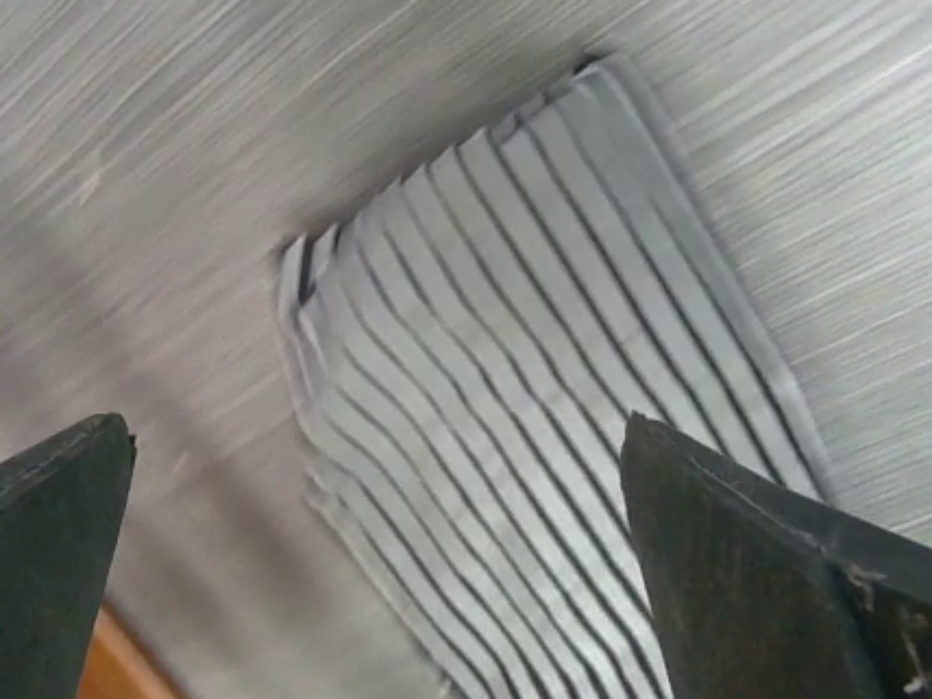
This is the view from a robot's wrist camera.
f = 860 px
Approach-axis distance from fingertips to the black-and-white striped cloth at (x=530, y=292), please.
A) 4 inches
B) 6 inches
Answer: A) 4 inches
The black-and-white striped cloth at (x=530, y=292) sits on which side of the fingers, left or right?
A) right
B) left
Answer: A) right
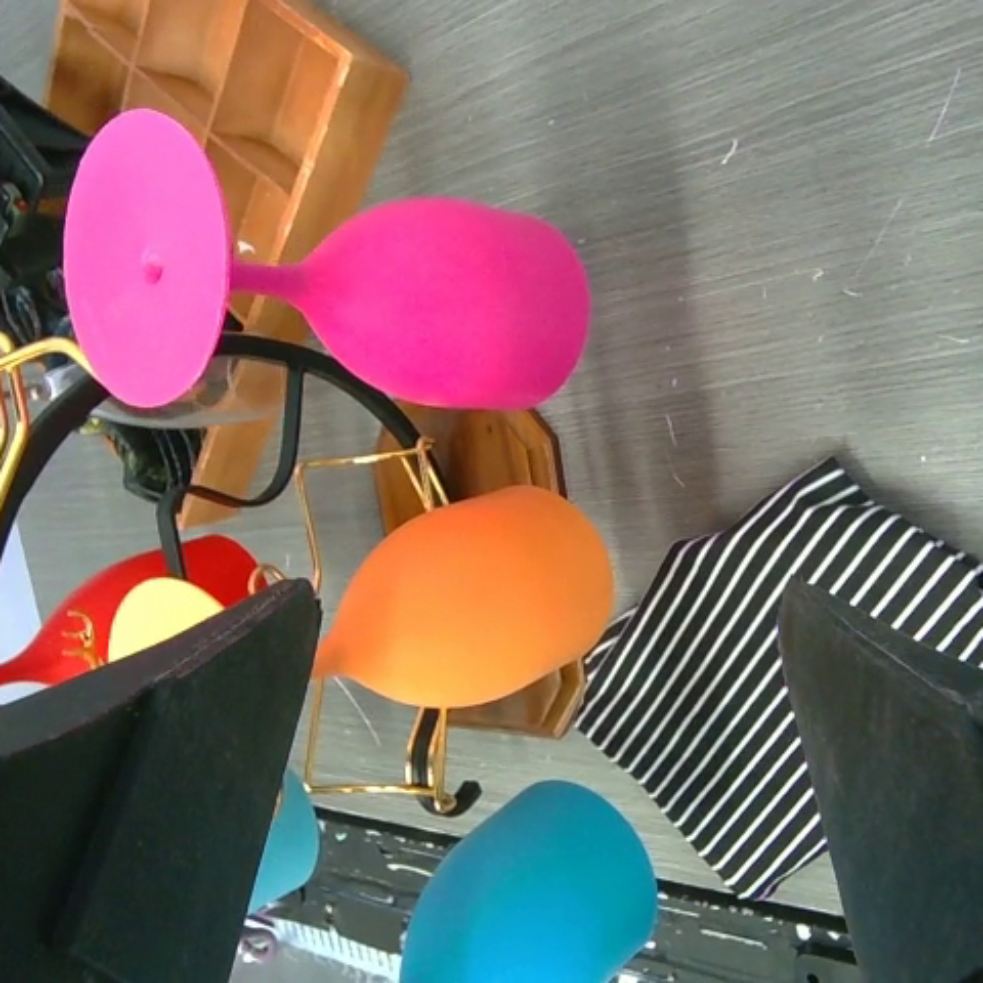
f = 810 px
Approach-axis distance from fingertips to the black-and-white striped cloth at (x=687, y=701), please.
A) 4 inches
B) 8 inches
C) 2 inches
Answer: A) 4 inches
The black-and-white striped cloth at (x=687, y=701) sits on which side of the fingers, left or right?
A) left
B) right
Answer: B) right
